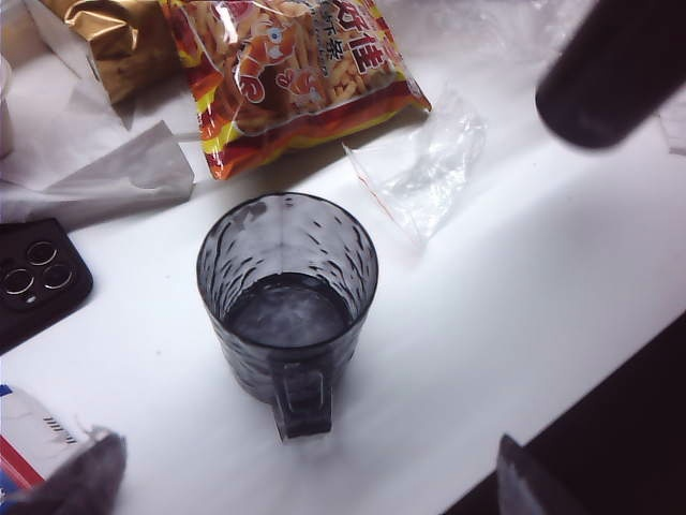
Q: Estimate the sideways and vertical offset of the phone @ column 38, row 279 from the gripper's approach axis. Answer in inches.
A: You'd move 7 in to the left and 3 in down.
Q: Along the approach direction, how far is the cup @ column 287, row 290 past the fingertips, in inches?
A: Around 7 in to go.
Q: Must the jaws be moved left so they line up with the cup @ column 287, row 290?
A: yes
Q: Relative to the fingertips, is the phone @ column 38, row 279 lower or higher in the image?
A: The phone @ column 38, row 279 is higher in the image.
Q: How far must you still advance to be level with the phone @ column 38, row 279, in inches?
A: That'd be 7 in.
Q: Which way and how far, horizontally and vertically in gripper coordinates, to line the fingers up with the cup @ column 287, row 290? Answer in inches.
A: The sideways and vertical offset from the gripper's axis to the cup @ column 287, row 290 is 1 in to the left and 3 in down.
